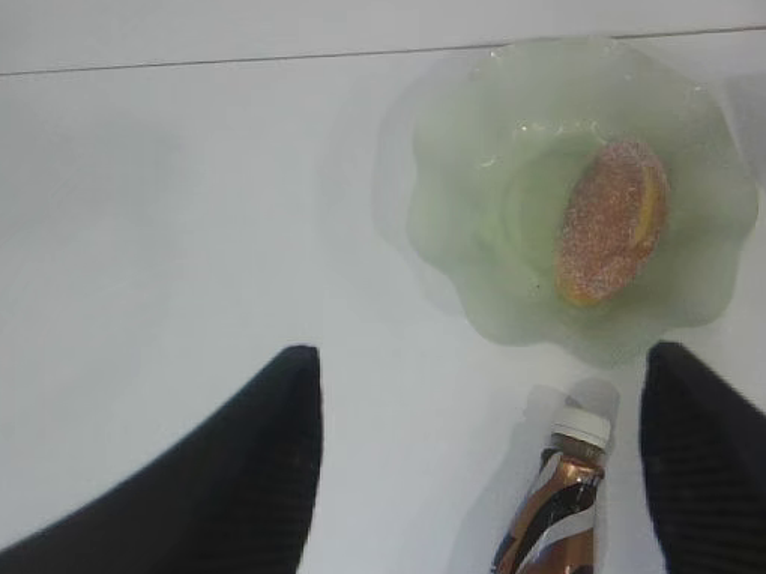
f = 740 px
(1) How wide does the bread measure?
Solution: About 6.0 cm.
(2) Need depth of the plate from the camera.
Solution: 48.6 cm from the camera.
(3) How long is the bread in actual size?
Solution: Around 11.4 cm long.
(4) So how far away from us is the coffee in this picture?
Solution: Looks like 40.8 cm.
